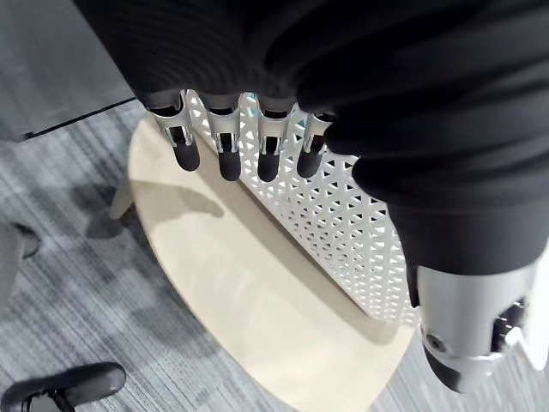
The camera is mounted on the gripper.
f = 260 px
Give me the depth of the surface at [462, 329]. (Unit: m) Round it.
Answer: 0.07 m
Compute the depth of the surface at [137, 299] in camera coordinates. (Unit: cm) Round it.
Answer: 50 cm
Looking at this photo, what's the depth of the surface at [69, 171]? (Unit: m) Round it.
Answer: 0.46 m
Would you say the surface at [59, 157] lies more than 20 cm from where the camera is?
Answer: Yes
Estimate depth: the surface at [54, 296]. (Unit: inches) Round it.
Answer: 17 in
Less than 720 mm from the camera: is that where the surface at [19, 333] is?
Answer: Yes
